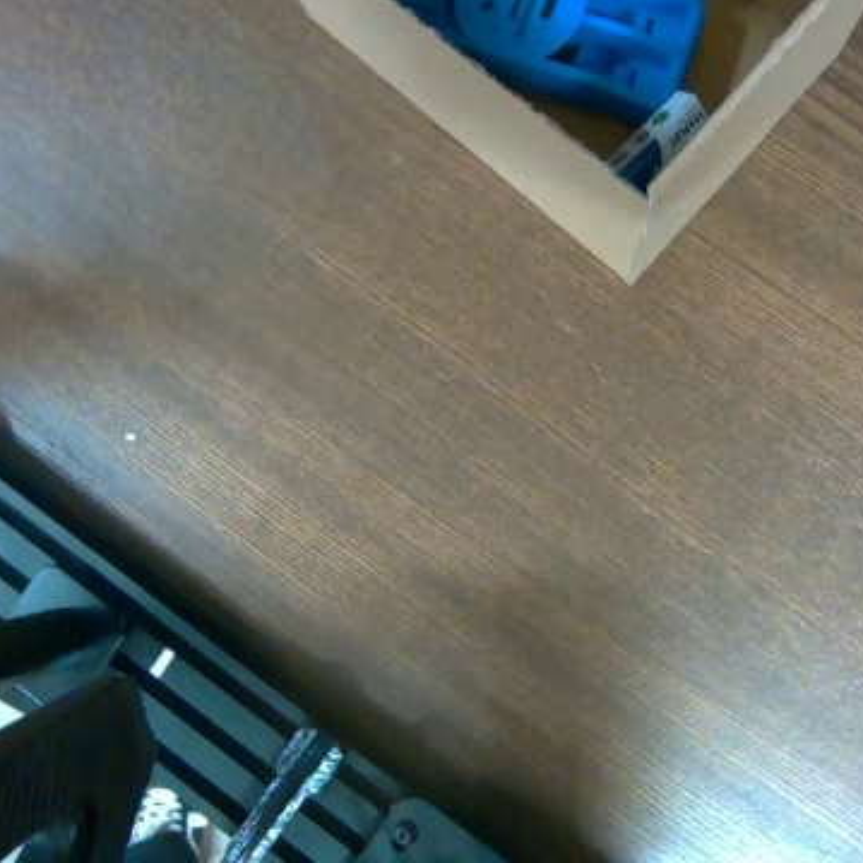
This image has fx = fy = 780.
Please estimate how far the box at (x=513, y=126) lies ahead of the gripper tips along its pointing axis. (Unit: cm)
20.8 cm
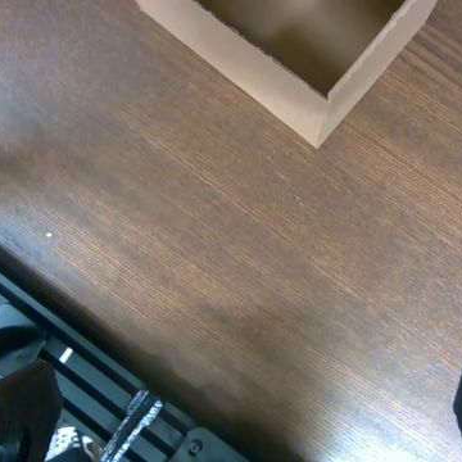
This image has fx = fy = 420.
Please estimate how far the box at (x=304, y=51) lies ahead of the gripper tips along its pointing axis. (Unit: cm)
29.7 cm
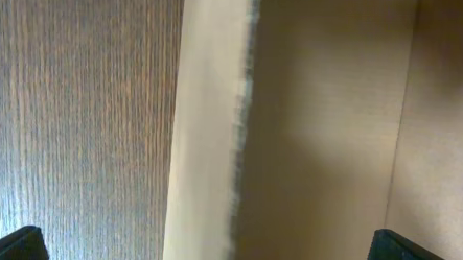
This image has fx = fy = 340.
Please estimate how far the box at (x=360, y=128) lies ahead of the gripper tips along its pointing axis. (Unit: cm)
10.2 cm
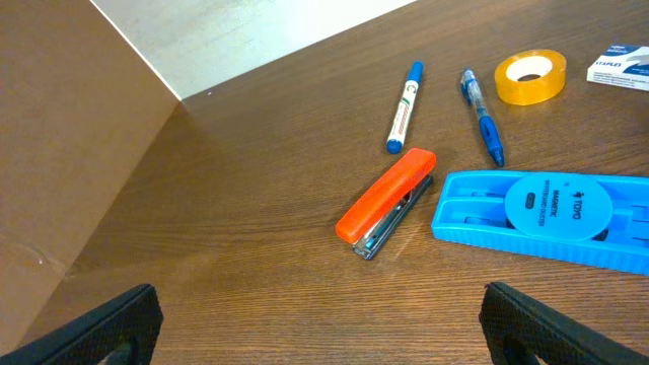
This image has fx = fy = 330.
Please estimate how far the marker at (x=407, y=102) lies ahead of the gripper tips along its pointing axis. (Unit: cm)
27.7 cm
